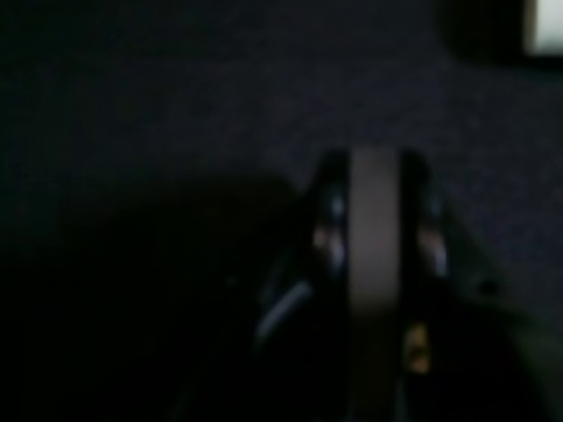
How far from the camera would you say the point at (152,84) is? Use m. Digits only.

0.152

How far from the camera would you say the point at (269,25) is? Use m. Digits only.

0.145

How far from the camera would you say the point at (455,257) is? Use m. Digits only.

0.087

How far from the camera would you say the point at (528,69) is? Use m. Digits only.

0.128

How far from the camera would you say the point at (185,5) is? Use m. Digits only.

0.151

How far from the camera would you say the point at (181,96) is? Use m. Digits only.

0.149

